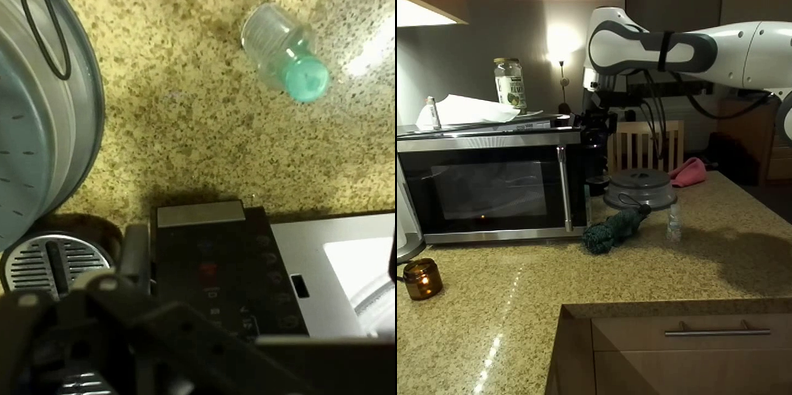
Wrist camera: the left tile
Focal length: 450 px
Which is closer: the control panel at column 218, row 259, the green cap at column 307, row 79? The green cap
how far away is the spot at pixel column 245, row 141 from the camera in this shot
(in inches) 14.9 inches
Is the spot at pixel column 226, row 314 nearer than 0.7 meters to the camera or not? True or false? True
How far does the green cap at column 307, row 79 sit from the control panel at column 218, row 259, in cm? 14.7 centimeters
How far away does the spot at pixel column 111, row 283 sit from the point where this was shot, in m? 0.114 meters
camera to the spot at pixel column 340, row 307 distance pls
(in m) 0.326 meters
